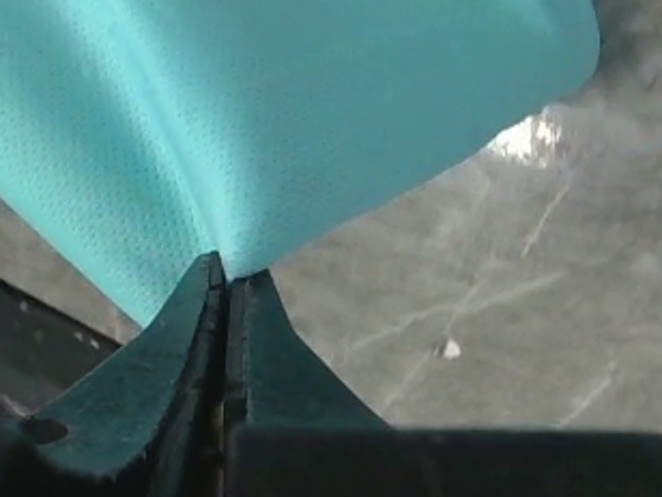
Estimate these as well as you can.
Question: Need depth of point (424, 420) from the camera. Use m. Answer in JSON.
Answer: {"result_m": 0.346}

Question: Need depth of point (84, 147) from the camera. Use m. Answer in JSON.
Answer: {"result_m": 0.159}

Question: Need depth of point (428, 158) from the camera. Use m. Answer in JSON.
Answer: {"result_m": 0.186}

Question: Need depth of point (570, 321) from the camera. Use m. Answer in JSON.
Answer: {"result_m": 0.303}

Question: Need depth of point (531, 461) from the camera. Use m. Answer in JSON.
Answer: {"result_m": 0.034}

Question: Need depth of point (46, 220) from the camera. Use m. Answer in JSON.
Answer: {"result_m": 0.161}

